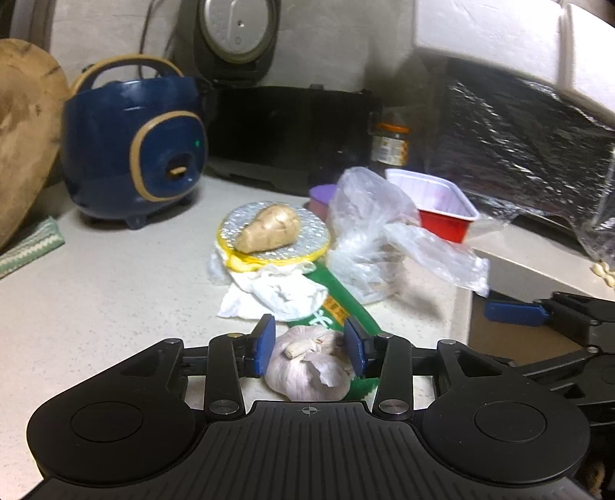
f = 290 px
Input: As seen in the photo, which lies farther from the camera: the spot at pixel x=140, y=49 or the spot at pixel x=343, y=306?
Output: the spot at pixel x=140, y=49
Input: Check: the spot at pixel x=170, y=137 nearer than 62 cm to camera?
Output: yes
Input: The spot at pixel x=418, y=324 or the spot at pixel x=228, y=89, farther from camera?
Output: the spot at pixel x=228, y=89
